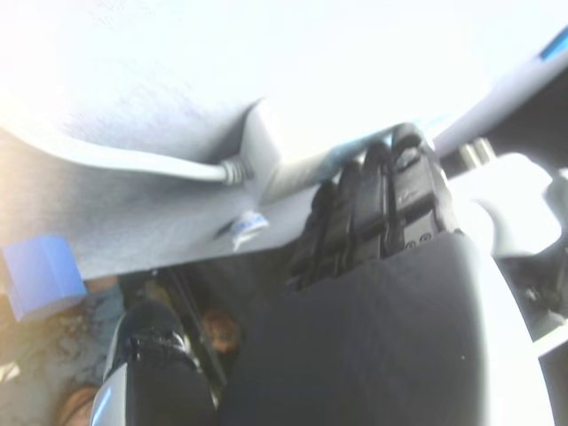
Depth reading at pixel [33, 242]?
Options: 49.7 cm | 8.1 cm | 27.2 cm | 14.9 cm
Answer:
14.9 cm
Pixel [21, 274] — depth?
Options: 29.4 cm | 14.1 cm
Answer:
14.1 cm
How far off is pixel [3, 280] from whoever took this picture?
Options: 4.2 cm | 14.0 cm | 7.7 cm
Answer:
14.0 cm
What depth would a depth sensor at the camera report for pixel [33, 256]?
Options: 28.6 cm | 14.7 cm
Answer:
14.7 cm
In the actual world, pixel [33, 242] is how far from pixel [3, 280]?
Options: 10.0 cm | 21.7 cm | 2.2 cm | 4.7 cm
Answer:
2.2 cm
